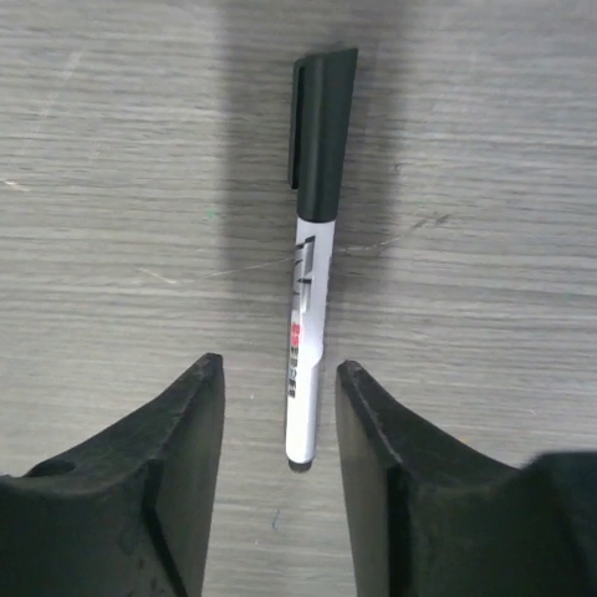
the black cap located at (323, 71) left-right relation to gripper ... right
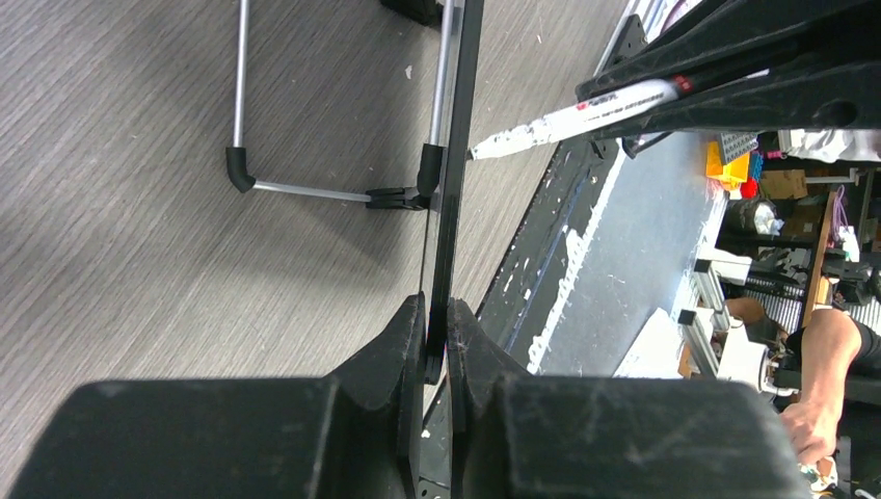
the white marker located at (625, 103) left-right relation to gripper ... right
